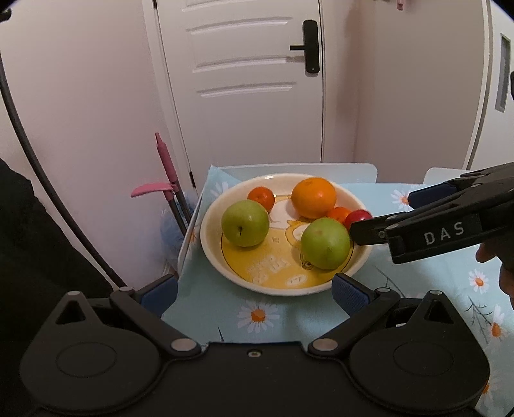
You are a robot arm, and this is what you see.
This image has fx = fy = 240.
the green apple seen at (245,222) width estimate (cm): 5.2
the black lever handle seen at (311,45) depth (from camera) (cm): 83.7
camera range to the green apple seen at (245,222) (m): 0.250
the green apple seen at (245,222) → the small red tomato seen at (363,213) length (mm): 125
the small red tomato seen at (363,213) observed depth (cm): 23.4
